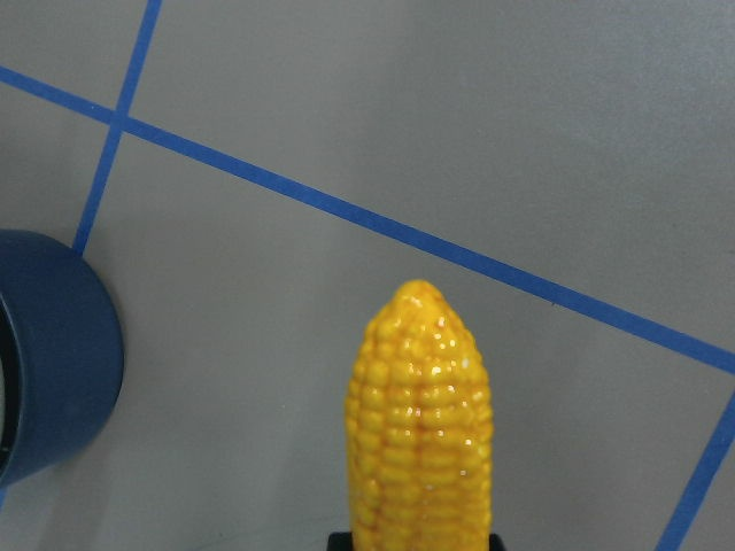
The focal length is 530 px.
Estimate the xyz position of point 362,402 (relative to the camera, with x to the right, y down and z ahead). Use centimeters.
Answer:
(-0.1, 3.6, 14.9)

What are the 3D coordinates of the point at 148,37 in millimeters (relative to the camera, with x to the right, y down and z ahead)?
(-141, -152, 340)

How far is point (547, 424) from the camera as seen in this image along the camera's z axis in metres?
0.293

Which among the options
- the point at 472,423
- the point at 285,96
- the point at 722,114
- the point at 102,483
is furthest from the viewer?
the point at 102,483

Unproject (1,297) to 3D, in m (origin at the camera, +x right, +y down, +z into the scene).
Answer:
(-0.187, 0.012, 0.270)

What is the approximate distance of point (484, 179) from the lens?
0.967 ft

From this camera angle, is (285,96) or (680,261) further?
(285,96)

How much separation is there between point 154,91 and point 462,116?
19.7 centimetres

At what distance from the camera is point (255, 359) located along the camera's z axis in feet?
1.088

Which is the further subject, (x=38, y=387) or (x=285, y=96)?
(x=285, y=96)

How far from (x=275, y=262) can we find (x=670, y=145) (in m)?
0.227

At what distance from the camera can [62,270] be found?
0.325m

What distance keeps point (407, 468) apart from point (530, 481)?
18.8 cm

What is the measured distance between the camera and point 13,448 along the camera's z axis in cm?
27.2

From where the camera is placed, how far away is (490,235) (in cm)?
29.5

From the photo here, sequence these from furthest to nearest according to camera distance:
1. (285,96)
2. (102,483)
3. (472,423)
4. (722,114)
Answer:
(102,483) > (285,96) > (722,114) > (472,423)

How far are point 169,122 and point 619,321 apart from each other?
0.294 meters

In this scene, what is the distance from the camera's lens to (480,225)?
29.6cm

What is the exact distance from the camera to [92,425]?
0.339 m

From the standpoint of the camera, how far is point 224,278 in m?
0.334

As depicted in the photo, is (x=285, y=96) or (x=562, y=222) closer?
(x=562, y=222)

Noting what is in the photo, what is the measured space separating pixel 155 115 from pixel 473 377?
28.6 centimetres

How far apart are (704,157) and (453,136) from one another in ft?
0.420
